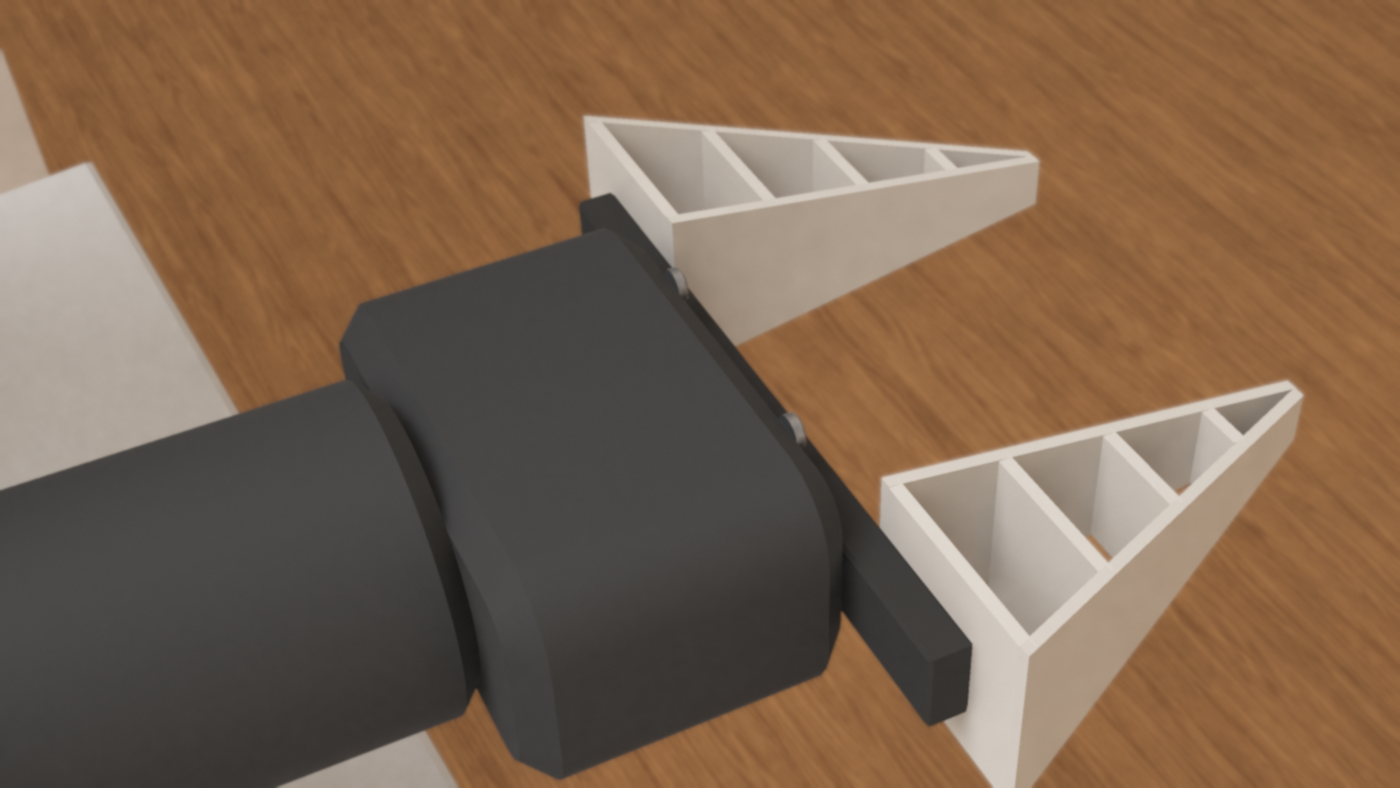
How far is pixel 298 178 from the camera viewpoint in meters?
1.916

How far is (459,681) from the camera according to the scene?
0.753 feet

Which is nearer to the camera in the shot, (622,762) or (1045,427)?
(622,762)

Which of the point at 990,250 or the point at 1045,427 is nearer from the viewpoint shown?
the point at 1045,427

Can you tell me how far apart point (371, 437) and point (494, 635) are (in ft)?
0.093

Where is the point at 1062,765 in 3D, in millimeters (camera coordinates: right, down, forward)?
(269, 275, 1418)

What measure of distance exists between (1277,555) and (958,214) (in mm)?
1327

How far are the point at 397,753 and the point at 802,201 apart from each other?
0.533 feet

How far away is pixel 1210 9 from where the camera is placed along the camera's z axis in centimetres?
204.4

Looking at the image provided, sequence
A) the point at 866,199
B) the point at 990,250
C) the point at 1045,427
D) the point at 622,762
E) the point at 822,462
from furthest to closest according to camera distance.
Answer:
the point at 990,250
the point at 1045,427
the point at 622,762
the point at 866,199
the point at 822,462

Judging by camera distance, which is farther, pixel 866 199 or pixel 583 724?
pixel 866 199

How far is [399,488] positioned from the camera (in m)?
0.223

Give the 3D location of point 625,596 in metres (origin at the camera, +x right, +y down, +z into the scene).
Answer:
(-0.008, 0.023, 0.217)

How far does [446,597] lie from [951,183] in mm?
111

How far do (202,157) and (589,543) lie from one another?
1814 mm

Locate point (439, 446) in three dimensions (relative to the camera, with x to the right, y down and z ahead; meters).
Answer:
(-0.032, 0.006, 0.233)

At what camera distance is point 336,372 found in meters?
1.728

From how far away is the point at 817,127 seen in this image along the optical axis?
193.7 centimetres

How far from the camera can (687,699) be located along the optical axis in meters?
0.230

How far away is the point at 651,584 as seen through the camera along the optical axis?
218mm

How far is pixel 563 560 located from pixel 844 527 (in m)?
0.038

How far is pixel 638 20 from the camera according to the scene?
2.073m

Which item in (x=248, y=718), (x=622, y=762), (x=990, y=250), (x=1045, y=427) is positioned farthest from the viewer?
(x=990, y=250)
